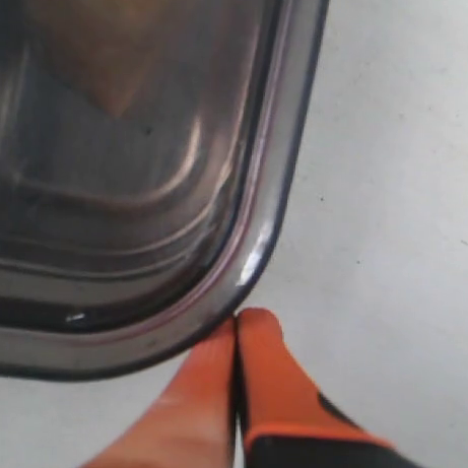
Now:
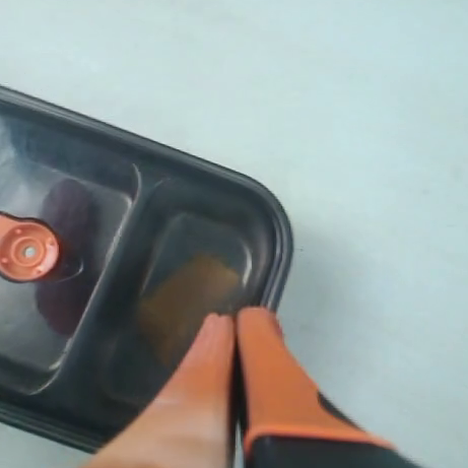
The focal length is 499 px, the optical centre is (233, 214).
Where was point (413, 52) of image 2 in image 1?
out of view
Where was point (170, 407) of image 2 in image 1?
on the gripper
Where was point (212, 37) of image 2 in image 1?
out of view
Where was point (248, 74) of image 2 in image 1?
out of view
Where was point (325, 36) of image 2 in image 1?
out of view
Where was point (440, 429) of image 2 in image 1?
out of view
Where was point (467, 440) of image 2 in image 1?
out of view
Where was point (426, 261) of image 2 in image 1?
out of view
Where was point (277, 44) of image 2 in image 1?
out of view
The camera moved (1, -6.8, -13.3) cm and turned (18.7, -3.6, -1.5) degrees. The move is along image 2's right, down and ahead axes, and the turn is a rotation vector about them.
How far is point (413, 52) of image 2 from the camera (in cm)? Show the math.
In image 1: out of view, so can't triangulate
Depth by eye ~ 37.5 cm
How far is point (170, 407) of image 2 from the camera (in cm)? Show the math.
In image 1: it moves with the camera, so can't triangulate
Depth by eye ~ 7.8 cm
